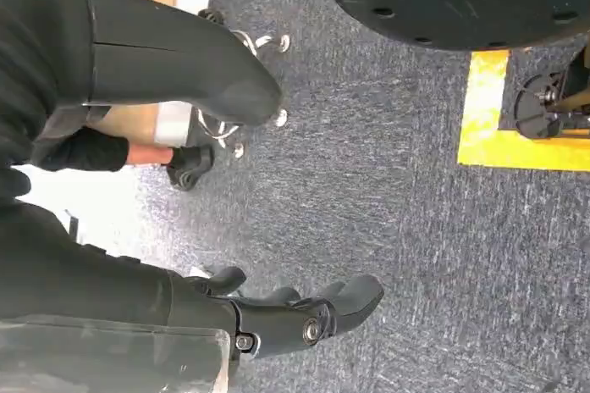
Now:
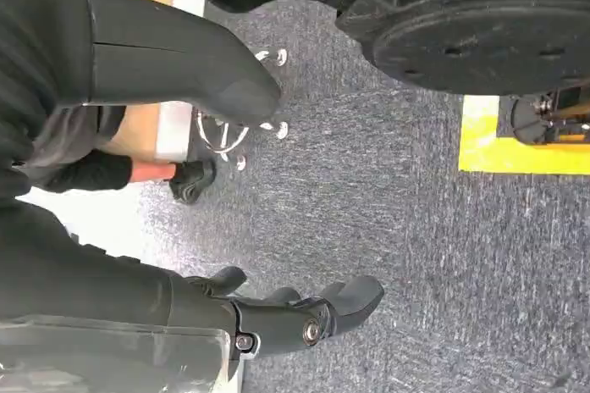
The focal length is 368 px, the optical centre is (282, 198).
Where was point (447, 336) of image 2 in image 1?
[436, 334]
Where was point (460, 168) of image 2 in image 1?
[459, 161]
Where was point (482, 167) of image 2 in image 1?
[482, 161]
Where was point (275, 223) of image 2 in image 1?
[269, 212]
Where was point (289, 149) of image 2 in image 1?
[287, 137]
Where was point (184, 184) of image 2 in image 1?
[182, 170]
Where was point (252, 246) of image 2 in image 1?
[246, 234]
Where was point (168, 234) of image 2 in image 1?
[164, 220]
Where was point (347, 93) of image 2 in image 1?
[348, 81]
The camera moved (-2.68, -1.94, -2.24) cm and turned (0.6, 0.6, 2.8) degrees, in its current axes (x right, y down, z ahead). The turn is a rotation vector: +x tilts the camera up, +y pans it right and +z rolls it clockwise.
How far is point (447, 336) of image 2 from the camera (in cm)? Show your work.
In image 1: (436, 334)
Lens distortion: small
Corrected for the turn = (436, 334) rotated by (-0.6, -0.6, -2.8) degrees = (439, 330)
Parallax in x = 439 − 447 = -8 px, too small to triangulate
Depth ≈ 72.8 cm
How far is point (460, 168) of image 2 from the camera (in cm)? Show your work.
In image 1: (459, 161)
Lens distortion: small
Corrected for the turn = (459, 161) rotated by (-0.6, -0.6, -2.8) degrees = (452, 157)
Parallax in y = 157 − 168 = -11 px
Pixels from centre = 157 − 198 = -41 px
Depth = (focal length × move down − pixels from centre × move ahead) ÷ parallax = (368 × (-1.94) − (-41) × (-2.24)) ÷ (-11) = (-713.92 − 91.84) ÷ (-11) = -805.76 ÷ (-11) = 73.3 cm
